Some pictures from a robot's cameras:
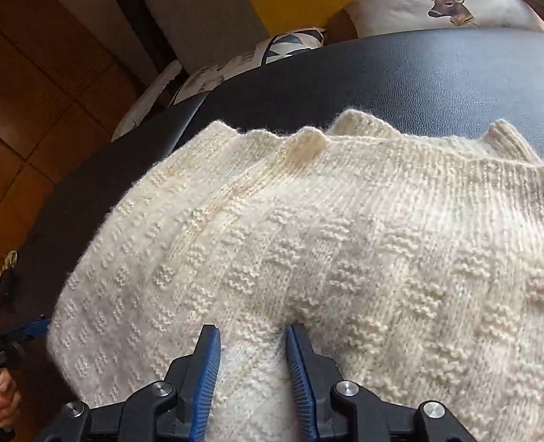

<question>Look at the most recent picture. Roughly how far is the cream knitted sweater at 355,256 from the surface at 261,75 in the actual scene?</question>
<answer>35.1cm</answer>
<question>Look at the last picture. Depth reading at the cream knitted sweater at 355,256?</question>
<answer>11.3cm</answer>
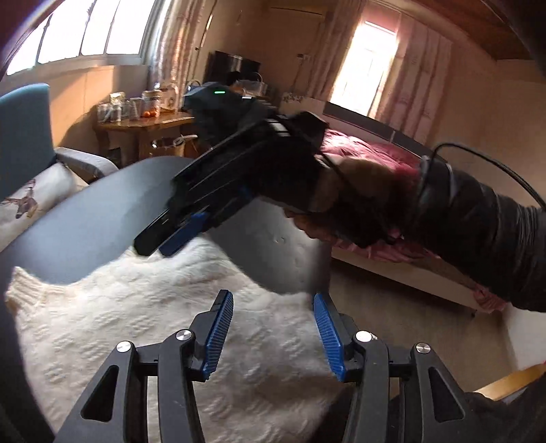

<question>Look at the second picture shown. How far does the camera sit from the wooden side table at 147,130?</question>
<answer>75.4cm</answer>
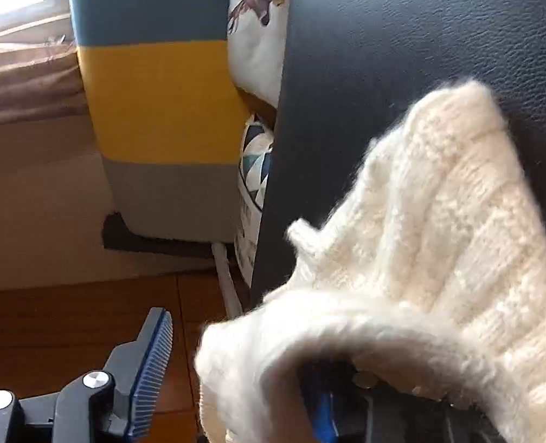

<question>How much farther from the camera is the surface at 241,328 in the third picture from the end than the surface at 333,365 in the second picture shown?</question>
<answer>3.6cm</answer>
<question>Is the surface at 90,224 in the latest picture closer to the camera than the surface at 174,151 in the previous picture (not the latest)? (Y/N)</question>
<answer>N</answer>
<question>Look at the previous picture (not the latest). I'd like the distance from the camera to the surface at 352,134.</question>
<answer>232.6cm</answer>
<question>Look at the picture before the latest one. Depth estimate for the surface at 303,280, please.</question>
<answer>30.0cm</answer>
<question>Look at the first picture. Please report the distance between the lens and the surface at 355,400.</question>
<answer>6.6cm</answer>
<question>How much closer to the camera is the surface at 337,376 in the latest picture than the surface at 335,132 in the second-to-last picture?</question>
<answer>213.1cm</answer>
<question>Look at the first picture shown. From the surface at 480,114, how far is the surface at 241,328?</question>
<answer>21.6cm</answer>
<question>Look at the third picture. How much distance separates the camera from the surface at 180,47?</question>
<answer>71.1cm</answer>
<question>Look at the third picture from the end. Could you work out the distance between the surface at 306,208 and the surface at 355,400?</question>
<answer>9.2cm</answer>
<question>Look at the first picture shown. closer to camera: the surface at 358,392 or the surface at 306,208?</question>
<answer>the surface at 358,392</answer>
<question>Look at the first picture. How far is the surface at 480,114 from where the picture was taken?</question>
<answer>16.6cm</answer>
